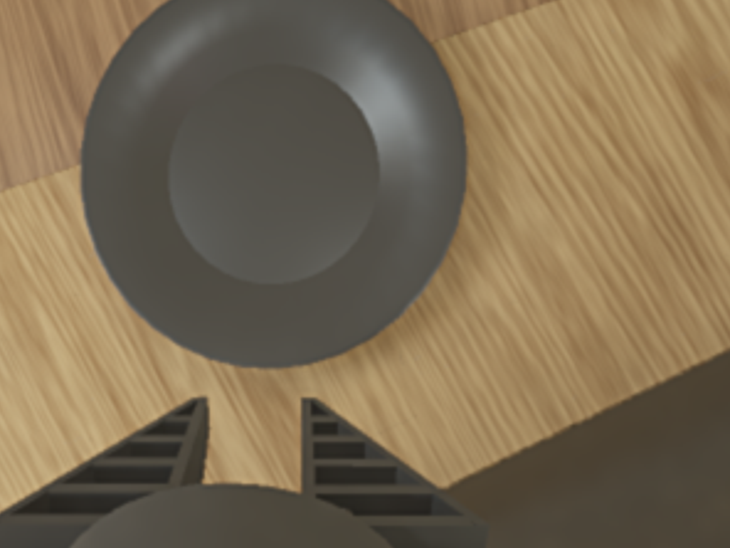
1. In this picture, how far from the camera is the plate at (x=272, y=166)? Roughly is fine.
I'd estimate 375 mm.
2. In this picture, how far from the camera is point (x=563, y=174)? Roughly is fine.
I'd estimate 365 mm.
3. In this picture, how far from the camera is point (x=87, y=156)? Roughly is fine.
I'd estimate 369 mm.
